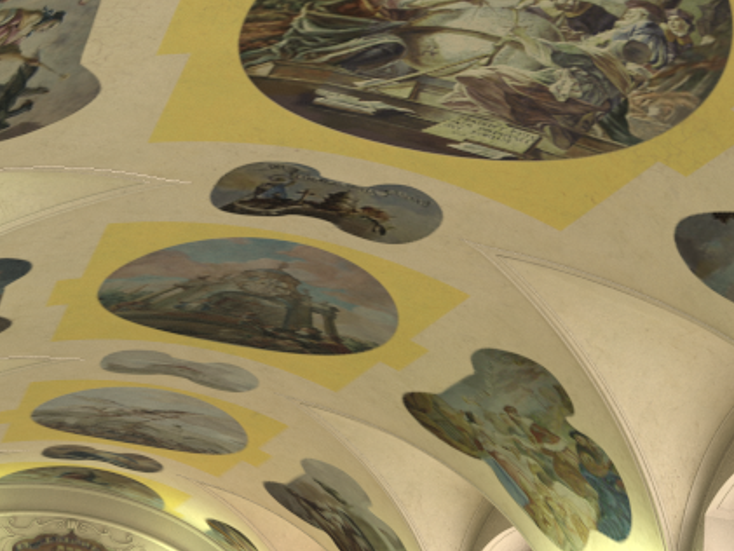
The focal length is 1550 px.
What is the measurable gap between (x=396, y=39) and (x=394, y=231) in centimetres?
433

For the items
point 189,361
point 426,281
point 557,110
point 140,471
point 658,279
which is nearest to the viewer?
point 557,110

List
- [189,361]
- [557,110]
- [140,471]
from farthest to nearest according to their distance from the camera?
[140,471]
[189,361]
[557,110]

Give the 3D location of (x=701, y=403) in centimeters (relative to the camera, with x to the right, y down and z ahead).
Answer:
(394, 151, 1822)

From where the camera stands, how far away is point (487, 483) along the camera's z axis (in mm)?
22229

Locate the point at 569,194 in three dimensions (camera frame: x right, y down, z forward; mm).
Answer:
(1935, -769, 14926)

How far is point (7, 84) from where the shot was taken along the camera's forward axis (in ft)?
40.0

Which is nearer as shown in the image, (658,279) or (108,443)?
(658,279)

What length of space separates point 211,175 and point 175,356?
7.65 meters

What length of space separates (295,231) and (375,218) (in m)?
1.11

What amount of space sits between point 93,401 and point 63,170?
11797mm

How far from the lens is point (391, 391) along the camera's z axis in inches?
856

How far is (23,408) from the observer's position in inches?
1025

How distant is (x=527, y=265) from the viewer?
16723 millimetres

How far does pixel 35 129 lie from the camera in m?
13.4

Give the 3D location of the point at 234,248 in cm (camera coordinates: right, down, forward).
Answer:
(-154, -31, 1798)

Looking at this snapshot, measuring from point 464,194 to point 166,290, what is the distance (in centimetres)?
545

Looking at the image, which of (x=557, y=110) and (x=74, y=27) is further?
(x=557, y=110)

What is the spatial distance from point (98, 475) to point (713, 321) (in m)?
19.8

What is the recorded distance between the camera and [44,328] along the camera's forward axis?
20817 mm

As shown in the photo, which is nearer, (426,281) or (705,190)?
(705,190)

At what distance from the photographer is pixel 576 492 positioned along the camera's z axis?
20240mm

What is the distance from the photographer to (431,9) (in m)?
12.2
